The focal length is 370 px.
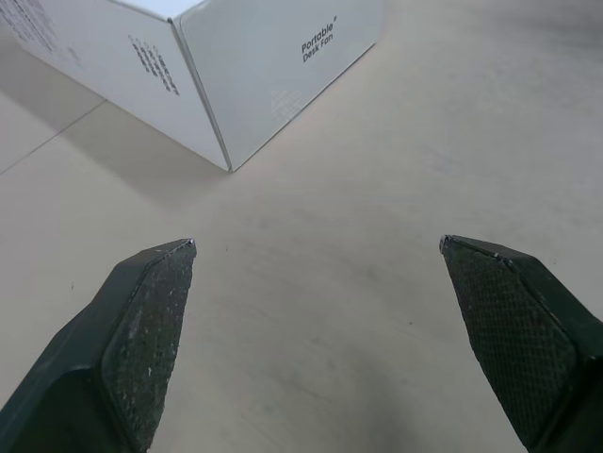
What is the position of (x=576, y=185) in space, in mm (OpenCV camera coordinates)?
(128, -22, 174)

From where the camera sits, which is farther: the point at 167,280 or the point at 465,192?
the point at 465,192

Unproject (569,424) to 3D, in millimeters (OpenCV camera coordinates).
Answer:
(43, 31, 61)

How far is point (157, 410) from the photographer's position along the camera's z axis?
73mm

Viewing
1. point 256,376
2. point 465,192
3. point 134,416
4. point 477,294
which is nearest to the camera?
point 134,416

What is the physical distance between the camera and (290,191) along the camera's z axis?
19.2 cm

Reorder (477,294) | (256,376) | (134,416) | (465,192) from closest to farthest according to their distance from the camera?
(134,416), (477,294), (256,376), (465,192)

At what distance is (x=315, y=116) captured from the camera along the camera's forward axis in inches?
8.89

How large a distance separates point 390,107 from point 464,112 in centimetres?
4.2

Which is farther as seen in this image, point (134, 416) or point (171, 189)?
point (171, 189)

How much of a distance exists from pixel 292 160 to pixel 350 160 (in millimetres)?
32

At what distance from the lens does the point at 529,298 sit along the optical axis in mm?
67

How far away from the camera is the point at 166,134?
0.223m

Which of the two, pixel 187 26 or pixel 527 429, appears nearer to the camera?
pixel 527 429

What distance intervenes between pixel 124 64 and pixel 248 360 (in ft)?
0.514

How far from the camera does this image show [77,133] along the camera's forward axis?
0.795 ft

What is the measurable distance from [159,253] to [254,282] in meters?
0.083

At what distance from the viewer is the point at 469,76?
0.232 meters

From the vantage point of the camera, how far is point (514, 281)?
7.2 centimetres

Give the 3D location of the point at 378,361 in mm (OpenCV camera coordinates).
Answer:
(27, 47, 135)

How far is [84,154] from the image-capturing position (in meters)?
0.229

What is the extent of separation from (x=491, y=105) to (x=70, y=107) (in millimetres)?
275

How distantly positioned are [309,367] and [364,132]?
5.30 inches
